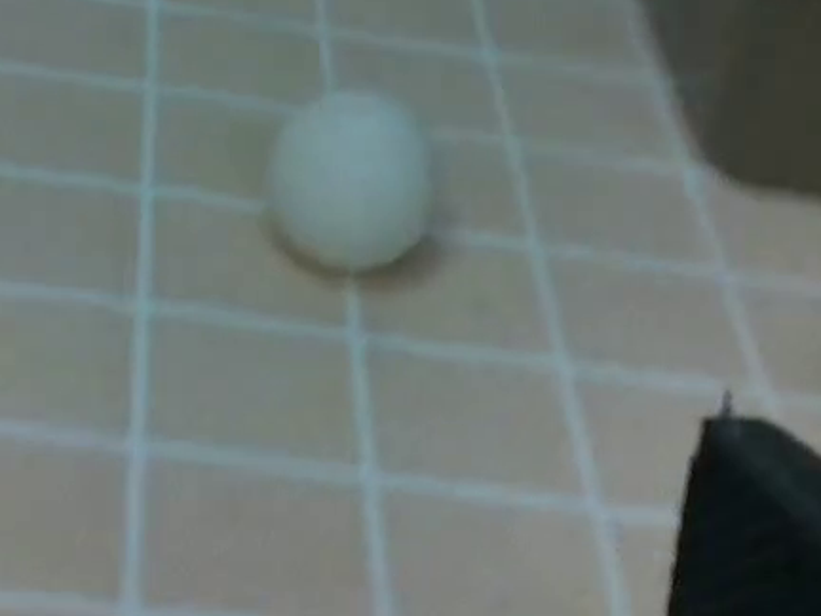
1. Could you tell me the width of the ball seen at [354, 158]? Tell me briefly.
A gripper closing on the ball seen at [354, 158] needs an opening of about 1.5 inches.
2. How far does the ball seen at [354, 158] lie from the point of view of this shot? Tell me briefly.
The camera is separated from the ball seen at [354, 158] by 14.6 inches.
